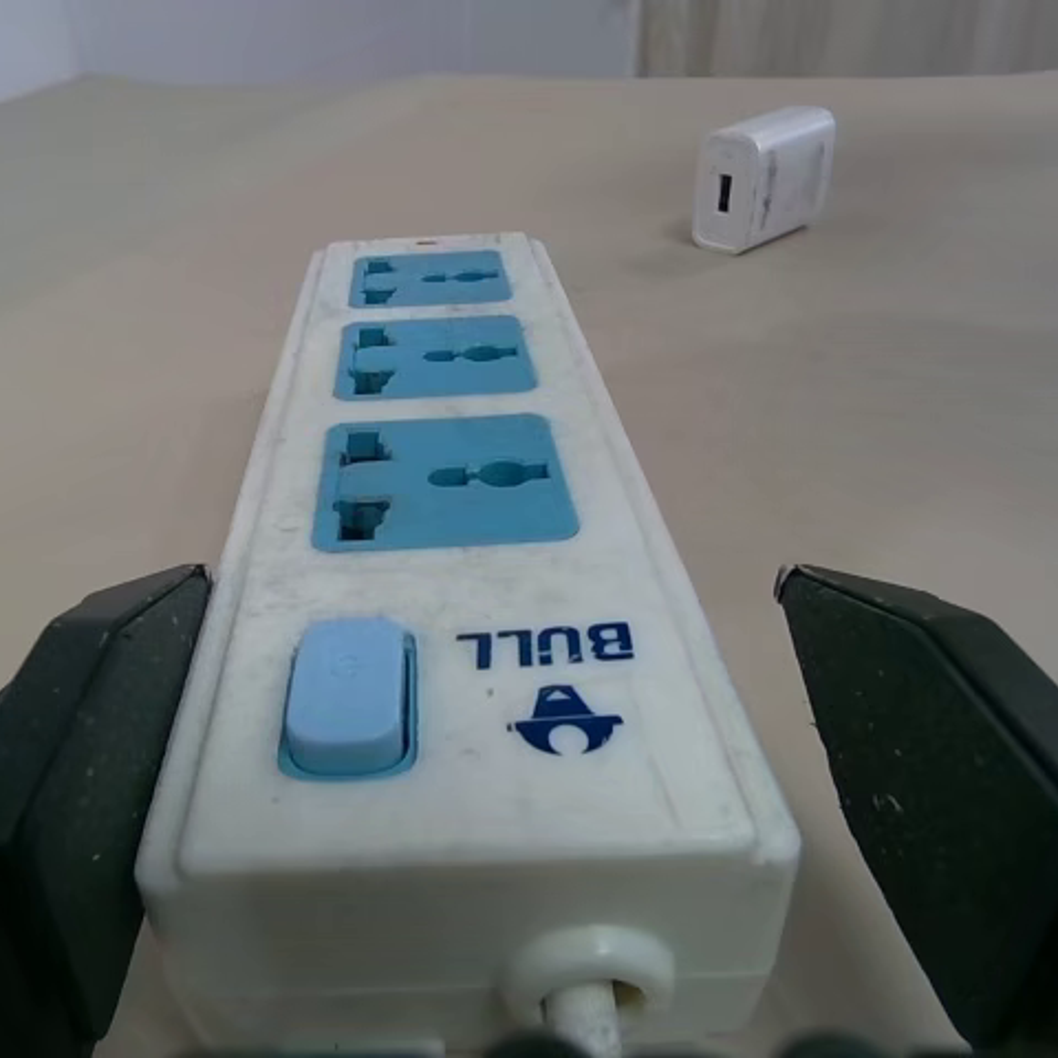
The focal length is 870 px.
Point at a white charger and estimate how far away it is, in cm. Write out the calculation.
Pixel: (765, 177)
Edge pixels: (754, 248), (771, 112)
Size in pixels = √((771 - 754)² + (248 - 112)²) = 137 px
True size ≈ 4.3 cm
Depth = focal length · true size / size in pixels = 870 · 4.3 / 137 = 27.3 cm
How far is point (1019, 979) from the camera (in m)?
0.064
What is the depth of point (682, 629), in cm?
8.7
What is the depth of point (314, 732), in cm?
7.4
